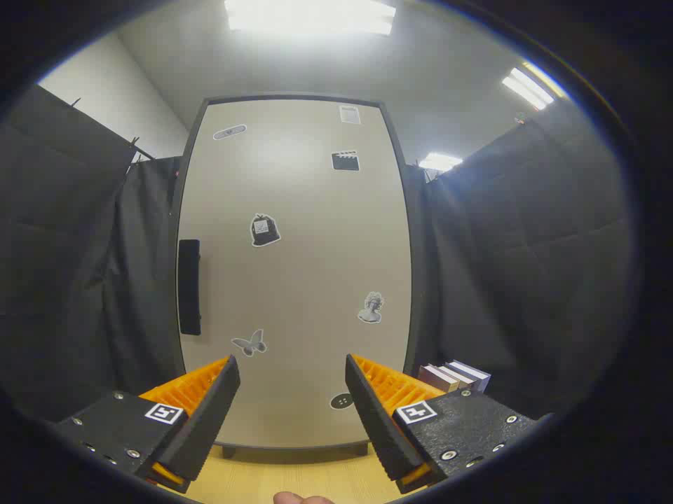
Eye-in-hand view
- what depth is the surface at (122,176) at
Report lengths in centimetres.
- 85.5 cm
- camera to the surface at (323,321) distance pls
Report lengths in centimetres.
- 30.4 cm
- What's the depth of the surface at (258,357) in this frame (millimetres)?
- 274 mm
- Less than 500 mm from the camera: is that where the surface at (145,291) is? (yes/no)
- no
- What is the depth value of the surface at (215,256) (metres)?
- 0.284 m
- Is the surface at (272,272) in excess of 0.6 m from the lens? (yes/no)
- no
